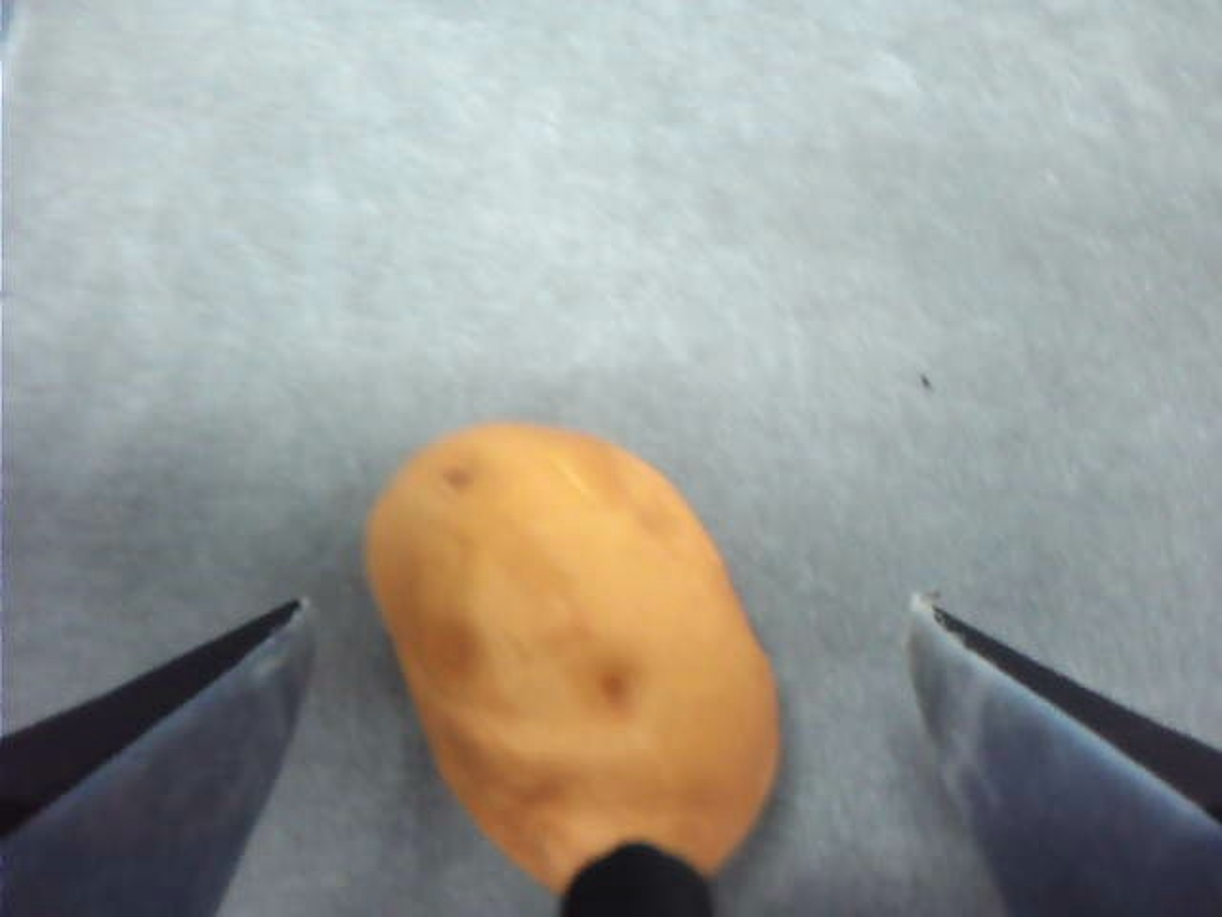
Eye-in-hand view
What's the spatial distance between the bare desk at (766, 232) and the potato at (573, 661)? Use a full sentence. The direct distance between the bare desk at (766, 232) and the potato at (573, 661) works out to 6.0 in.
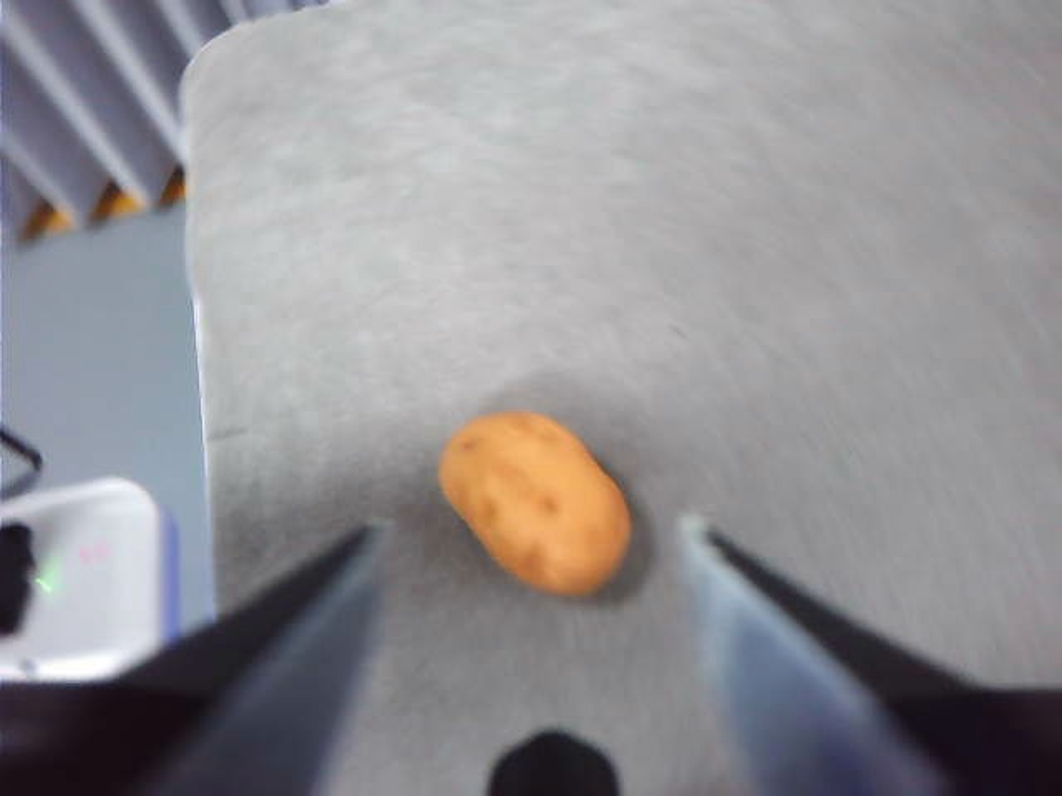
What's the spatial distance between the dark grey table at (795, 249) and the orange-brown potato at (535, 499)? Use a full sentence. The direct distance between the dark grey table at (795, 249) and the orange-brown potato at (535, 499) works out to 8.5 in.
